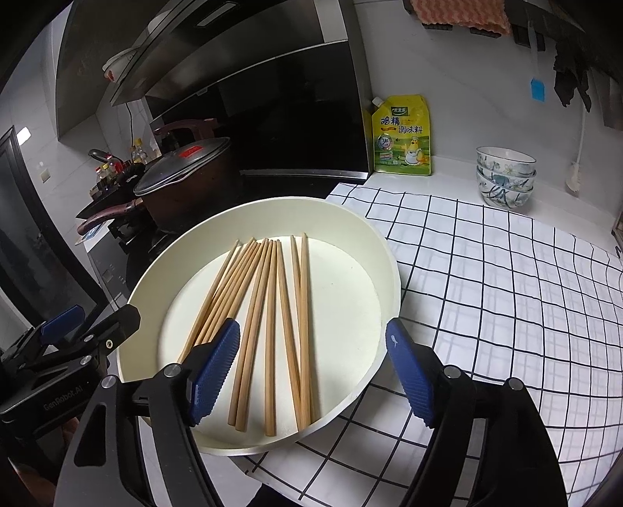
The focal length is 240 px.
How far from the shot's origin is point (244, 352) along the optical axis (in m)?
0.21

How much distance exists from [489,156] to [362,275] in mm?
286

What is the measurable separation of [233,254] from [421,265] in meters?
0.25

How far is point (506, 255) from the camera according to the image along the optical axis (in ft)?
0.82

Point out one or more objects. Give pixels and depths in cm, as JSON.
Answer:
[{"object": "wooden chopsticks", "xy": [269, 332], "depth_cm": 22.2}]

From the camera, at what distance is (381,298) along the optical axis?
21.7 cm

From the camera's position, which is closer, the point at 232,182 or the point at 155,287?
the point at 155,287

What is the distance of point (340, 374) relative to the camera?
18.3cm

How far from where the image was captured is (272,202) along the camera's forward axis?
299 mm

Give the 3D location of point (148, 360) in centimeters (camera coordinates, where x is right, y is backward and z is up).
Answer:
(-18.1, -20.2, -10.4)

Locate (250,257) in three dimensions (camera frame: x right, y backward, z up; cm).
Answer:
(-8.1, -30.3, 1.1)

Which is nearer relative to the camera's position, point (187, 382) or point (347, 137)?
point (187, 382)

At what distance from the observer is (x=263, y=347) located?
0.706ft

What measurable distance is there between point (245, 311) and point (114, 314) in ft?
0.50

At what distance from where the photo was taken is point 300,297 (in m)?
0.24

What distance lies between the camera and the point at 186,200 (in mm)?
306

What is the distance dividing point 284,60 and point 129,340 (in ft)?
1.77

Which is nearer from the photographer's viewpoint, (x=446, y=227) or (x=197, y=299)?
(x=197, y=299)
